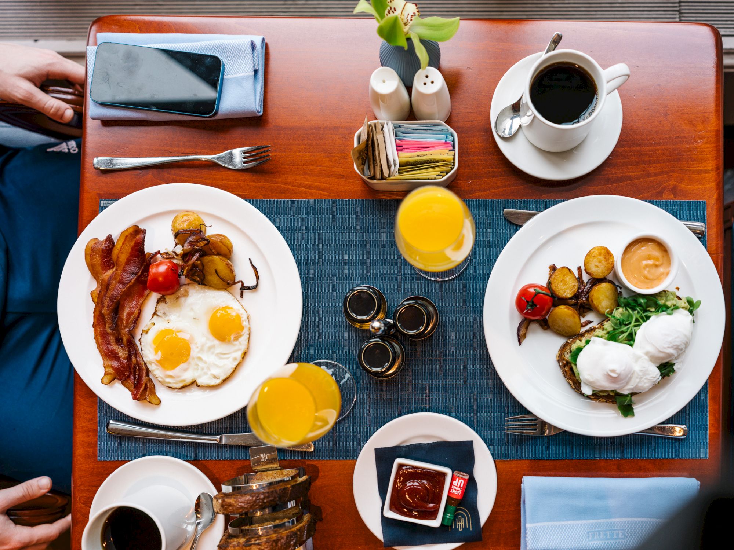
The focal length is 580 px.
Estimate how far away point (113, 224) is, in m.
0.667
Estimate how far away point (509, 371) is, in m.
0.634
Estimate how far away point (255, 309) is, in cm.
66.5
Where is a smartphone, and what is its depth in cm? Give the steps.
Pixel: (157, 80)
Edges: (92, 71), (220, 87)
Apparent size = √((220 - 92)² + (87 - 71)²) = 129 px
True size ≈ 14.5 cm
Distance from the camera = focal length × true size / apparent size = 580 × 14.5 / 129 = 65.2 cm
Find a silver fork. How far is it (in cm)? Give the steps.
Pixel: (549, 429)
Edges: (505, 424), (687, 432)
Apparent size = √((687 - 505)² + (432 - 424)²) = 182 px
True size ≈ 20.1 cm
Distance from the camera = focal length × true size / apparent size = 580 × 20.1 / 182 = 64.1 cm
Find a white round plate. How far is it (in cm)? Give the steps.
Pixel: (258, 302)
Edges: (77, 370), (284, 240)
Apparent size = √((284 - 77)² + (370 - 240)²) = 244 px
True size ≈ 27.7 cm
Distance from the camera = focal length × true size / apparent size = 580 × 27.7 / 244 = 65.8 cm
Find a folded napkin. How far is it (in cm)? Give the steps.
Pixel: (218, 45)
Edges: (86, 74), (264, 70)
Apparent size = √((264 - 86)² + (74 - 70)²) = 178 px
True size ≈ 20.1 cm
Distance from the camera = focal length × true size / apparent size = 580 × 20.1 / 178 = 65.5 cm
